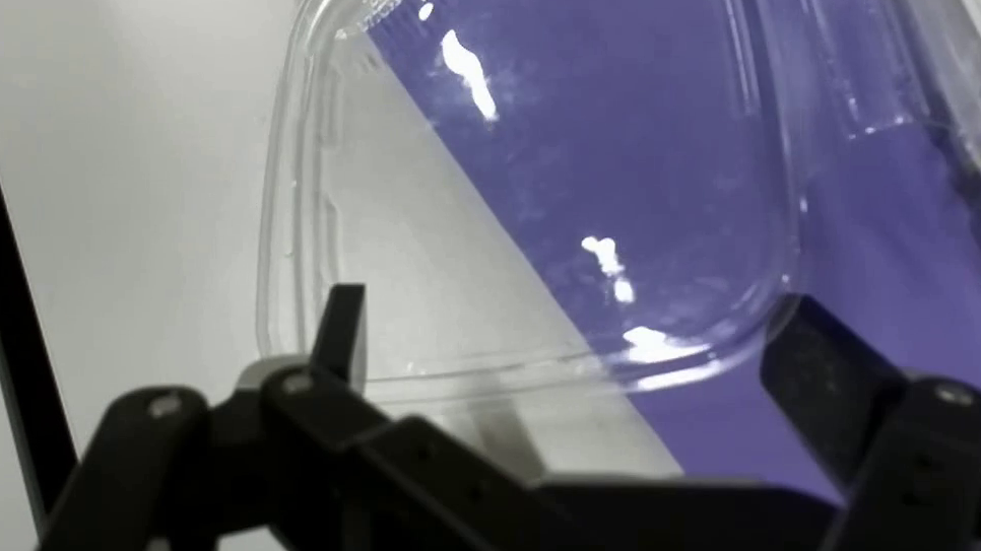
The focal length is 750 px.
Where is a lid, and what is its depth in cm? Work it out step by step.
Position in the image: (545, 94)
Edge pixels: (273, 132), (863, 132)
Size in pixels = 863 − 273 = 590 px
Physical size ≈ 17.8 cm
Depth = focal length × physical size / size in pixels = 750 × 17.8 / 590 = 22.6 cm
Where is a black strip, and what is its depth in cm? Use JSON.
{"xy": [45, 448], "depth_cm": 23.6}
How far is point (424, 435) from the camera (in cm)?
9.6
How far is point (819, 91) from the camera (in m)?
0.208
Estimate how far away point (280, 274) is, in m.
0.234
